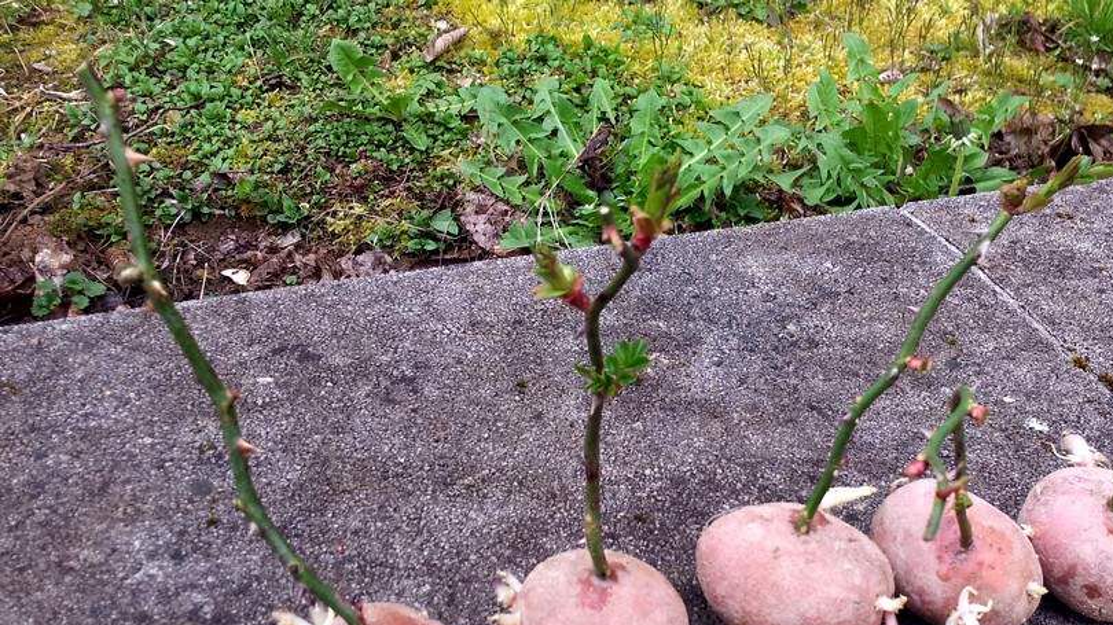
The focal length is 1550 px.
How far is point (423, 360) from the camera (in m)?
0.78
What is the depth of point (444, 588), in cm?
64.9
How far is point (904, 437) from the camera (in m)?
0.74
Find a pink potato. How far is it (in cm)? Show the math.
Pixel: (793, 580)
Endpoints: (697, 550), (884, 613)
Size in the image = sqrt((884 - 697)**2 + (613 - 550)**2) = 197 px
True size ~ 7.5 cm
Depth = focal length * true size / size in the image = 1550 * 7.5 / 197 = 59.0 cm
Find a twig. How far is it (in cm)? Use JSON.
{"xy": [201, 366], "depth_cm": 49.1}
